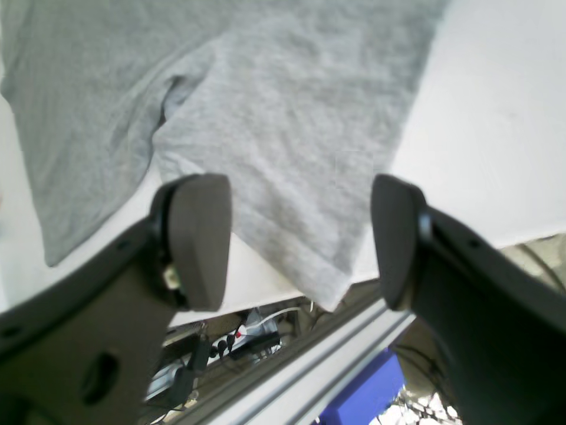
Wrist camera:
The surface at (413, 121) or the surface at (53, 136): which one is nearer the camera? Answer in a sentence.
For the surface at (413, 121) versus the surface at (53, 136), closer to the camera is the surface at (413, 121).
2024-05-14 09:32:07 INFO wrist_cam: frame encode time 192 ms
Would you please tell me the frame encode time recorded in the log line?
The recorded frame encode time is 192 ms.
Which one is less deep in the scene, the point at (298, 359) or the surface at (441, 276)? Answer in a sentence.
Looking at the point at (298, 359) and the surface at (441, 276), the camera sits closer to the surface at (441, 276).
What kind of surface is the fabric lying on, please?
A plain white surface
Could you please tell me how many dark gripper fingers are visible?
There are two dark gripper fingers visible.
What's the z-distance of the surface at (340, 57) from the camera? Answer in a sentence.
From the viewpoint of this photo, the surface at (340, 57) is 17.1cm away.
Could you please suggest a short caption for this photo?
Grey cloth beneath a robot gripper
